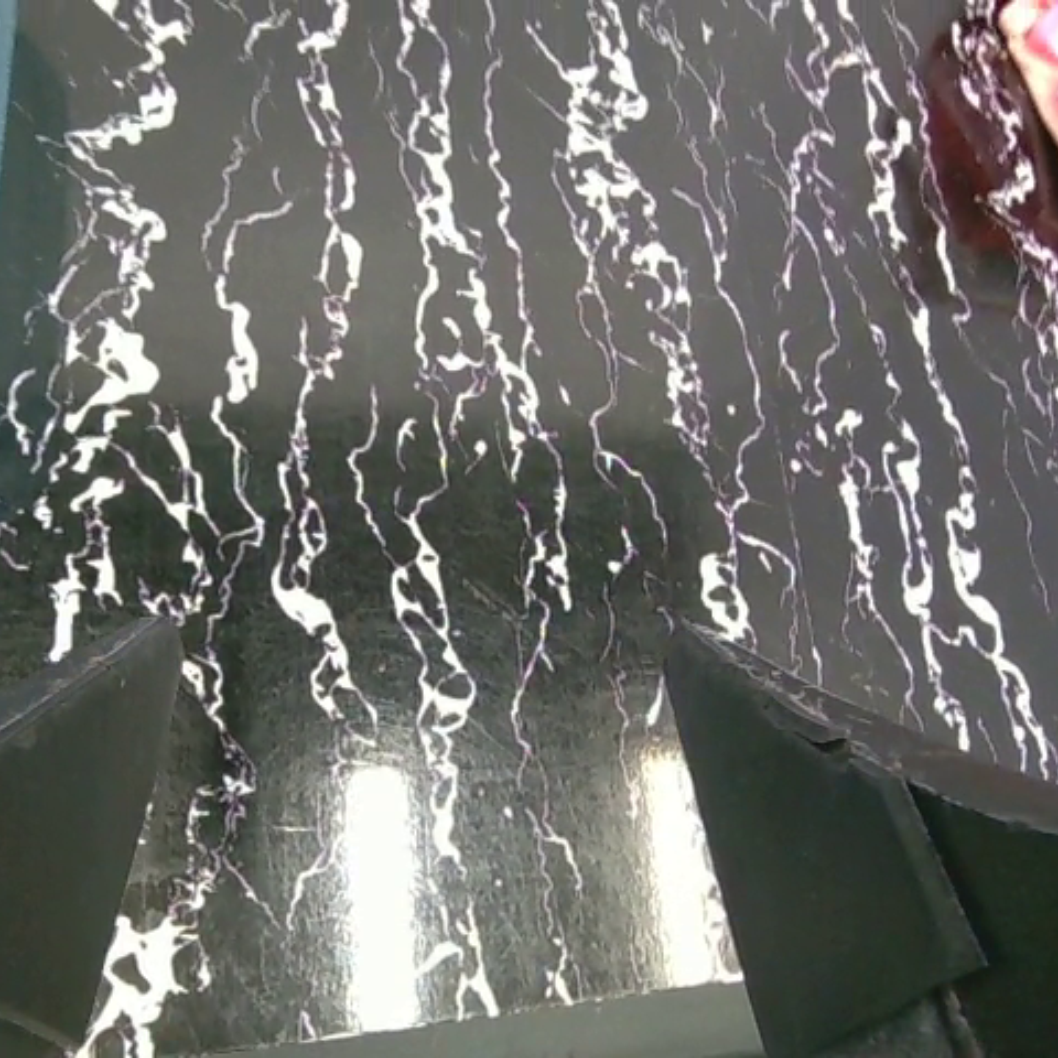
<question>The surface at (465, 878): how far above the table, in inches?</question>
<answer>Its height is 0.0 in.</answer>
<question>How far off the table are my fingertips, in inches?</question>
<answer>I'd estimate 9.3 in.</answer>
